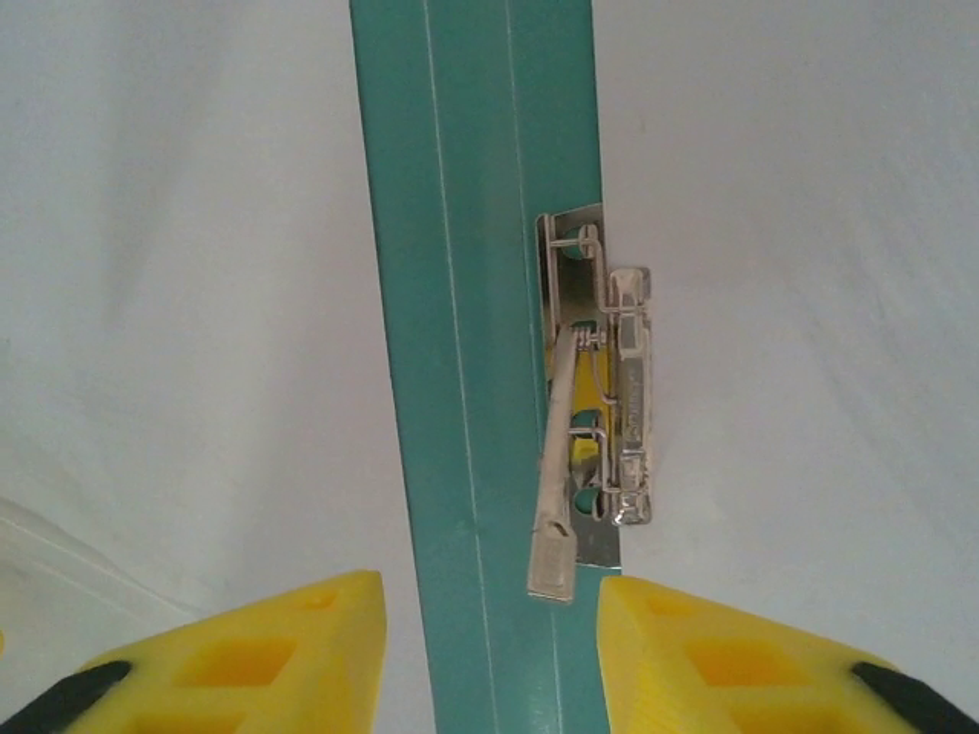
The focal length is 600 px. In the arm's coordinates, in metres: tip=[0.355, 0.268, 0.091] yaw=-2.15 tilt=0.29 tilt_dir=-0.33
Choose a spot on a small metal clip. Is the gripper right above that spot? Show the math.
Small metal clip: at (597, 398)
Where the gripper would land: (513, 459)
Gap right in the image: about 0.023 m
Gap up in the image: about 0.018 m
Image right, in the arm's axes = (cos(yaw), sin(yaw)) = (cos(-2.15), sin(-2.15)) = (-0.547, -0.837)
Image up, in the arm's axes = (-sin(yaw), cos(yaw)) = (0.837, -0.547)
Move = gap right * image right + gap up * image up = 0.023 * (-0.547, -0.837) + 0.018 * (0.837, -0.547) = (0.002, -0.029) m
New position = tip + move = (0.355, 0.268) + (0.002, -0.029) = (0.357, 0.239) m
Distance to move = sqrt(0.002^2 + (-0.029)^2) = 0.029 m
Lined up (within 0.02 m)? 0.029 >= 0.02, so no
